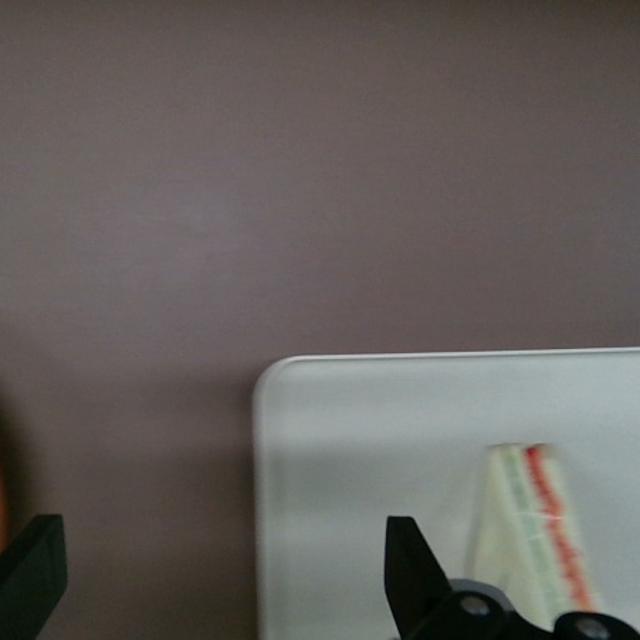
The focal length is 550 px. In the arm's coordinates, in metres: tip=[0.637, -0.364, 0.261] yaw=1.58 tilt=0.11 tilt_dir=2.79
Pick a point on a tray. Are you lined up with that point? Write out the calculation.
Tray: at (382, 425)
Going straight down, the gripper lands at: (239, 396)
Offset right in the image ~ 0.111 m
Offset up in the image ~ -0.024 m
Image right, in the arm's axes = (cos(yaw), sin(yaw)) = (cos(1.58), sin(1.58)) = (-0.009, 1.000)
Image up, in the arm's axes = (-sin(yaw), cos(yaw)) = (-1.000, -0.009)
Move = offset right * image right + offset up * image up = 0.111 * (-0.009, 1.000) + (-0.024) * (-1.000, -0.009) = (0.023, 0.111) m
Target = tip + move = (0.637, -0.364) + (0.023, 0.111) = (0.660, -0.253) m
Distance to move = sqrt(0.023**2 + 0.111**2) = 0.113 m
Lined up (within 0.02 m)? 0.113 >= 0.02, so no
